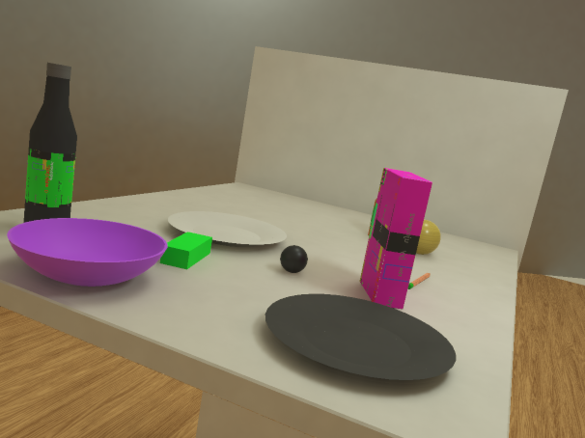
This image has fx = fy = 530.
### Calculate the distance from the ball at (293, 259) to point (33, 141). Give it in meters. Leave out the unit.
0.385

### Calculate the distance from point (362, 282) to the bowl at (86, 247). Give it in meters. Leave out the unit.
0.376

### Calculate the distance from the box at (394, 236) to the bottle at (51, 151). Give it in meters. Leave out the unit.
0.467

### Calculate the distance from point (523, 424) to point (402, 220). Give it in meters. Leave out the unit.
1.890

